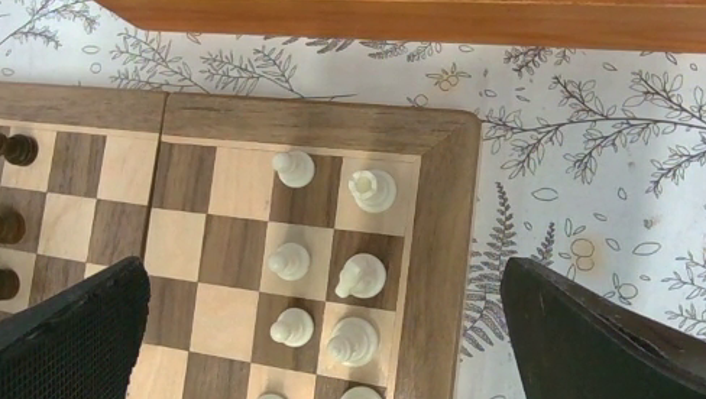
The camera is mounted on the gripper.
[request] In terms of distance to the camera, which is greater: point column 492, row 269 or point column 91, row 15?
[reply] point column 91, row 15
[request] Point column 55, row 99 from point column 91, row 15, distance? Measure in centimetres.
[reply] 5.9 centimetres
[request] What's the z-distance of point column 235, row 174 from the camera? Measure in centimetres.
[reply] 27.6 centimetres
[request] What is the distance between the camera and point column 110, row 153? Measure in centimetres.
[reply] 29.3 centimetres
